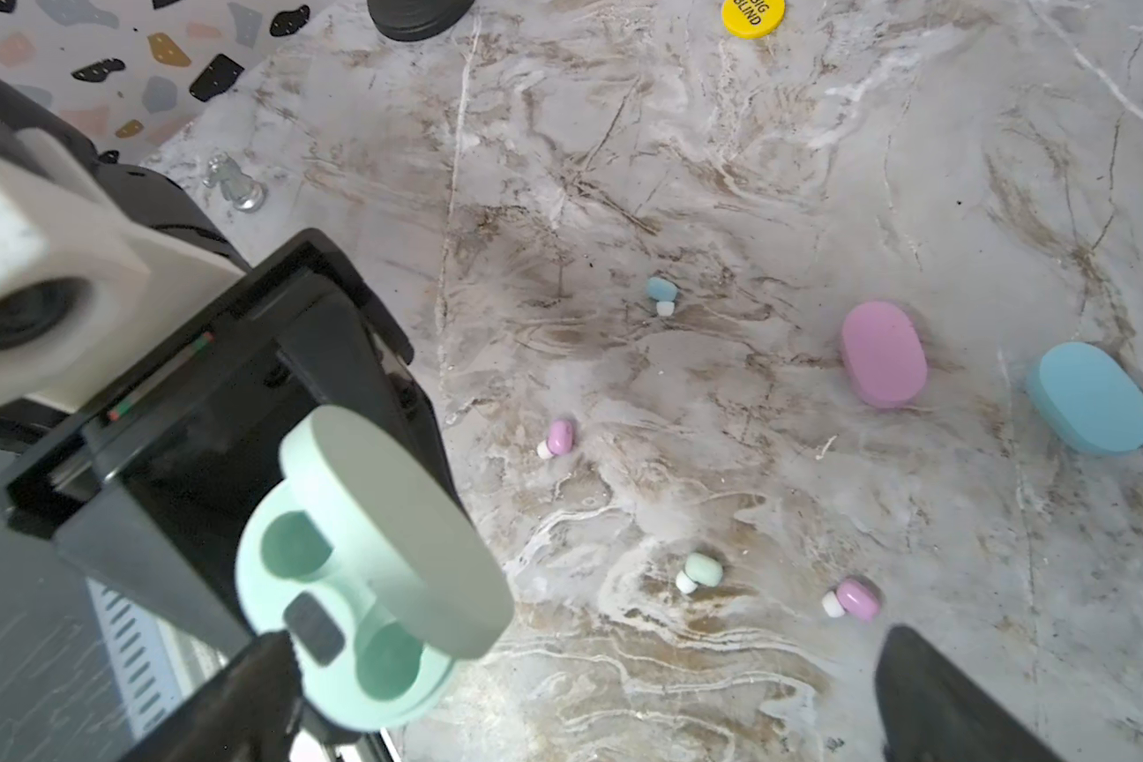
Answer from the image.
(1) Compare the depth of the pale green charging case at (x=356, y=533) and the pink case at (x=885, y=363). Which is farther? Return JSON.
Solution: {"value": "pink case"}
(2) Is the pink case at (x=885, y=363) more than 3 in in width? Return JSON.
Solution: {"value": false}
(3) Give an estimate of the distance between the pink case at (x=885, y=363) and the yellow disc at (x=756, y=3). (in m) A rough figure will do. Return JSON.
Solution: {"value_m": 0.30}
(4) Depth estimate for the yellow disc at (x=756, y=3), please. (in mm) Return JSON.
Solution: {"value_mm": 487}
